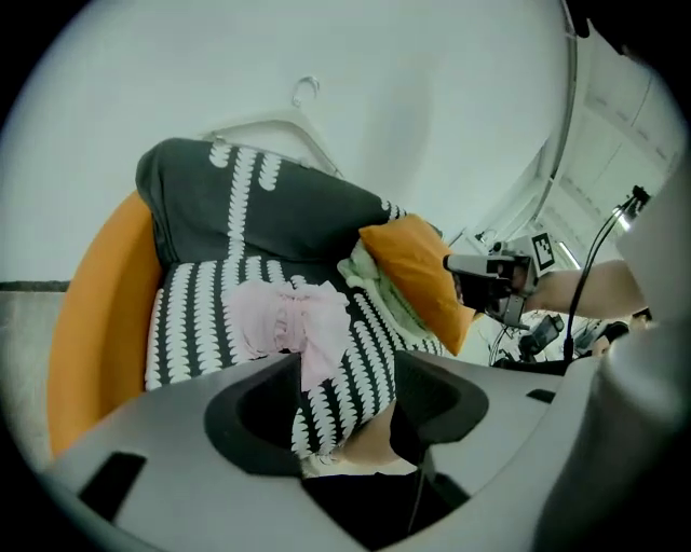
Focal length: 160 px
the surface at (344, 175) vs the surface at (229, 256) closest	the surface at (229, 256)
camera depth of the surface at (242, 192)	35 centimetres
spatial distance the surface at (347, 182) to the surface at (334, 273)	34 centimetres
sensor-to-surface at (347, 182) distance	54 centimetres
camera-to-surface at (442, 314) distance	48 centimetres
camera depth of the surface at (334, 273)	63 centimetres
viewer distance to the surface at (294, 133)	35 centimetres
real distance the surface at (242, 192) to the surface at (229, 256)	20 centimetres
